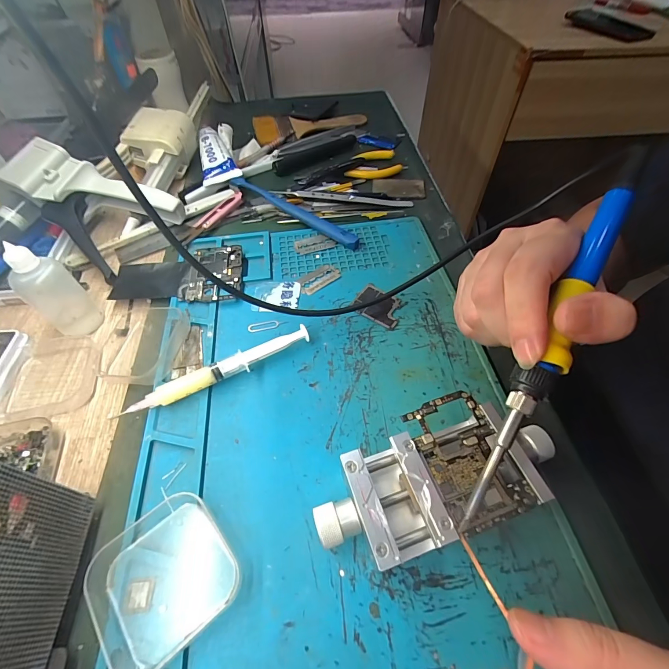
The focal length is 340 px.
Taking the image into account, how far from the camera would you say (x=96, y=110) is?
1.488 ft

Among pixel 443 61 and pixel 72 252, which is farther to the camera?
pixel 443 61

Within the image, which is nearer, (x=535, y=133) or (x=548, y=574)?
(x=548, y=574)

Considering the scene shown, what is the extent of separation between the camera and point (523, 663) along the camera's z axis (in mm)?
133

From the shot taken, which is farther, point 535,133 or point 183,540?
point 535,133

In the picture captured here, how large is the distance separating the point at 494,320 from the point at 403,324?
0.103 meters

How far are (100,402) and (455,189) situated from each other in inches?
36.51

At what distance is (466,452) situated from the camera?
18.7 cm

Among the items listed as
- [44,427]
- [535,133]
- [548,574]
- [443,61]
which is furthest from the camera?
[443,61]

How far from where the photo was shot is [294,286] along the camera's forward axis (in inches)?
11.96

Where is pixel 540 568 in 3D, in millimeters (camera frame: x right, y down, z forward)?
(109, 124, 179)

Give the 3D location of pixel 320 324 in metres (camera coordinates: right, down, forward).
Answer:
(-0.011, -0.009, 0.280)

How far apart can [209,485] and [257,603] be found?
2.69 inches

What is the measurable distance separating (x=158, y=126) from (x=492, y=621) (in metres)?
0.523

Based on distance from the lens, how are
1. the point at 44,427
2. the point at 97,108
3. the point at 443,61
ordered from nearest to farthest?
the point at 44,427
the point at 97,108
the point at 443,61

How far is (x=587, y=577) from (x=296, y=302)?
10.06 inches

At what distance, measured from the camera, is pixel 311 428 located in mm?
228

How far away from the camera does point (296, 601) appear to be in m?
0.174

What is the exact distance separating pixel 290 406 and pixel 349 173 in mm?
302

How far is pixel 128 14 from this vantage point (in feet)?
1.483

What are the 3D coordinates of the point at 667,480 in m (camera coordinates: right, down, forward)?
(0.254, 0.111, 0.258)

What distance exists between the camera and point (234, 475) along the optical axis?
212 mm

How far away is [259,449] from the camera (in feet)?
0.726
